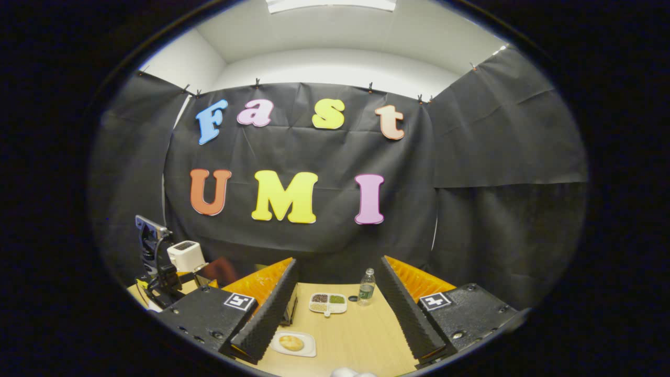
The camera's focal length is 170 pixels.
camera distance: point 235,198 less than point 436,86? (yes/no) Yes
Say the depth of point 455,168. 0.774 metres
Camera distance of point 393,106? 1.014 metres
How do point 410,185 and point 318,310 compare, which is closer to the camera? Point 318,310
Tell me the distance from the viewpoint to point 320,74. 1.012 metres
